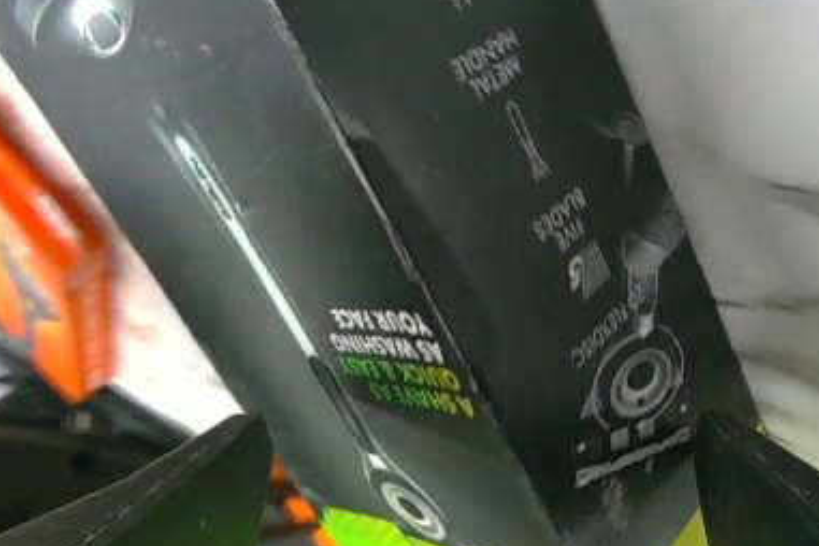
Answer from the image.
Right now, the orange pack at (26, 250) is 11.9 in from the gripper tips.
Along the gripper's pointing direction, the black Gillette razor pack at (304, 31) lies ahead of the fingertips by 0.5 in.
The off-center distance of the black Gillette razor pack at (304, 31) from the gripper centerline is 0.8 in to the left.
